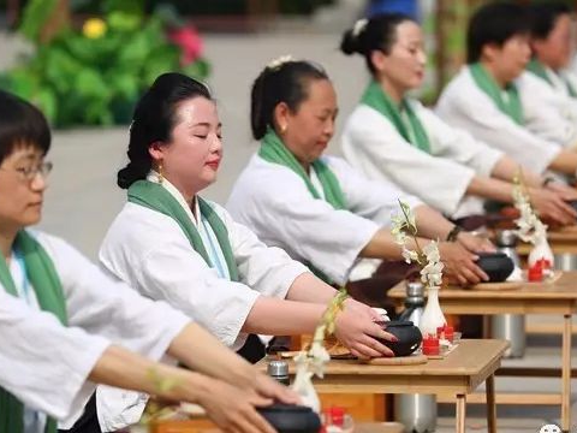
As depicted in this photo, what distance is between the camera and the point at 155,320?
7576 millimetres

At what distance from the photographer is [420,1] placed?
37048 millimetres

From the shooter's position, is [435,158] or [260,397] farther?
[435,158]

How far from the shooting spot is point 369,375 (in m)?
9.26

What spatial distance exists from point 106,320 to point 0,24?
1358 inches

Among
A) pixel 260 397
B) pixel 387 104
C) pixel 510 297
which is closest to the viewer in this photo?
pixel 260 397

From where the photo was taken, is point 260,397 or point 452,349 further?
point 452,349

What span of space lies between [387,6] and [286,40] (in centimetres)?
197

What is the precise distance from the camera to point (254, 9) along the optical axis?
4108 cm

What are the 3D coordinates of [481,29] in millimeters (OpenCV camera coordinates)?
(842, -816, 15792)

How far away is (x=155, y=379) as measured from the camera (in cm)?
720

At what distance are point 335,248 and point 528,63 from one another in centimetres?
553

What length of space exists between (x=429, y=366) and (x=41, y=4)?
17420 millimetres

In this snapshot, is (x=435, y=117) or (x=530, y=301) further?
(x=435, y=117)

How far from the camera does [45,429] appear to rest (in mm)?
7740

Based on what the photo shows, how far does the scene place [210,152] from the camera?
932 cm

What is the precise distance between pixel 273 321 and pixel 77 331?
2.03m

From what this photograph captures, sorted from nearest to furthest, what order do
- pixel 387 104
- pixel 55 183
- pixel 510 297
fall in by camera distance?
pixel 510 297
pixel 387 104
pixel 55 183

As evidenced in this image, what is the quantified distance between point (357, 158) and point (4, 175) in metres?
6.51

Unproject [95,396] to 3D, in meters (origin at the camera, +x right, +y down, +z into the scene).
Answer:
(-0.51, 0.48, 9.66)

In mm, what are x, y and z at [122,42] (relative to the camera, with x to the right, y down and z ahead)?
(-1219, -1272, 26515)

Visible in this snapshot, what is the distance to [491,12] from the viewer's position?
1580 cm

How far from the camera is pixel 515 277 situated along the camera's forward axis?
11.7 meters
